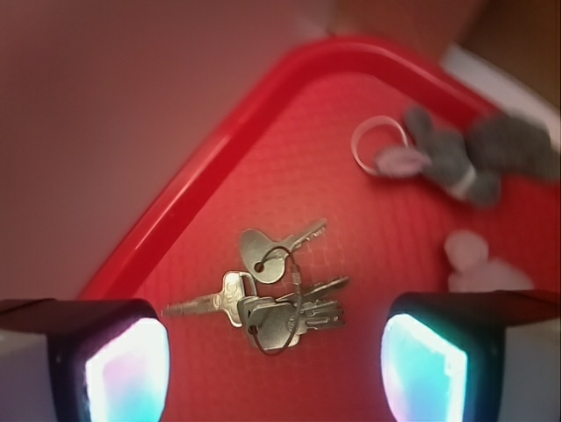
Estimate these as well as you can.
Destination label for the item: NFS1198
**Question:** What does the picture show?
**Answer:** A bunch of keys on a wire ring and some small soft toys lie in a red tray, with two glowing gripper fingers at the bottom edges.

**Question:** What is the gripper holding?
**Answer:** The gripper isn't holding anything.

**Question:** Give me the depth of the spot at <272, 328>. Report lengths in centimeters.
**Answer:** About 16.0 cm

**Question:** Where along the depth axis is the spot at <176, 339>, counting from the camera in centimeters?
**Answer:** About 16.7 cm

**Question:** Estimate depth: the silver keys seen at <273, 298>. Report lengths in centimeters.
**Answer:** About 16.2 cm

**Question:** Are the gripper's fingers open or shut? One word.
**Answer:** Open

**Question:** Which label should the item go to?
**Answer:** Label NFS1198

